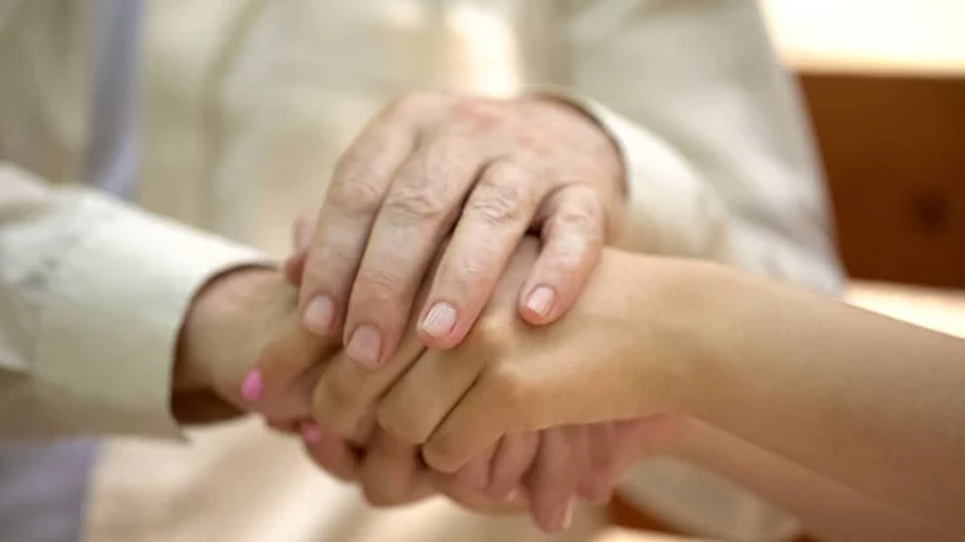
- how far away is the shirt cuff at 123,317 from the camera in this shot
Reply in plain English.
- I'd estimate 69.2 cm.
